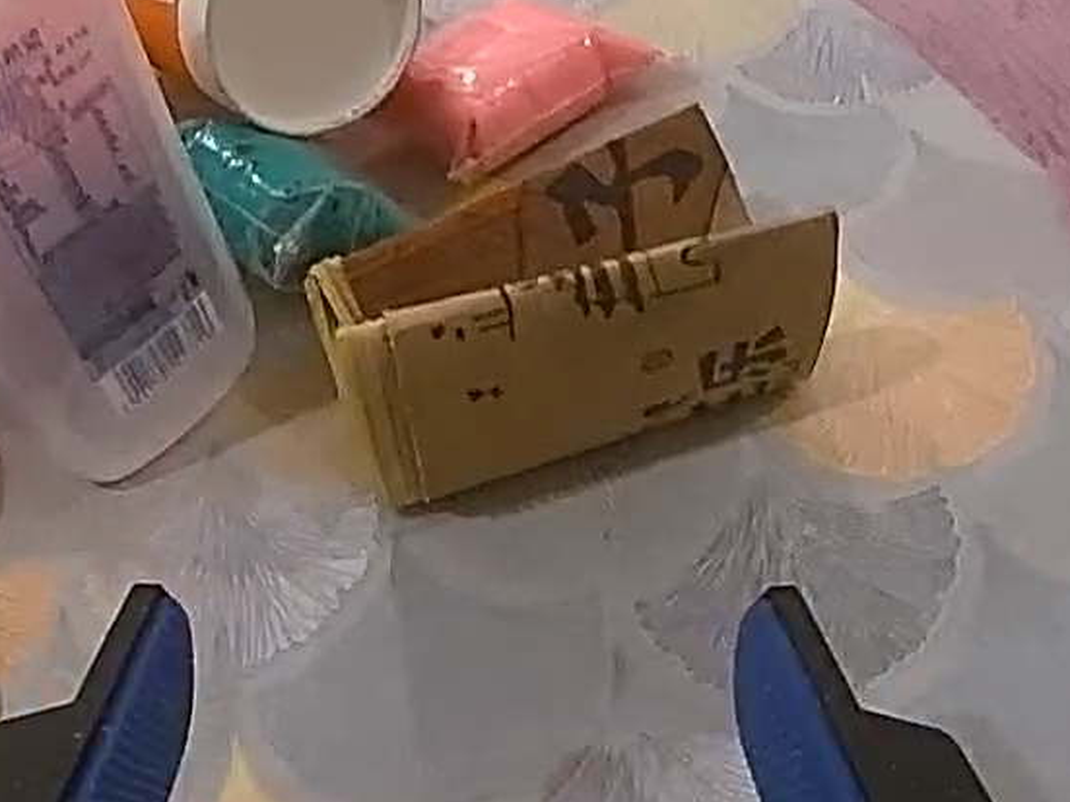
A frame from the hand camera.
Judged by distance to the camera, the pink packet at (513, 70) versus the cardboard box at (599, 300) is farther.
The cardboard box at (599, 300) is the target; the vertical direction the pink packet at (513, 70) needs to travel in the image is down.
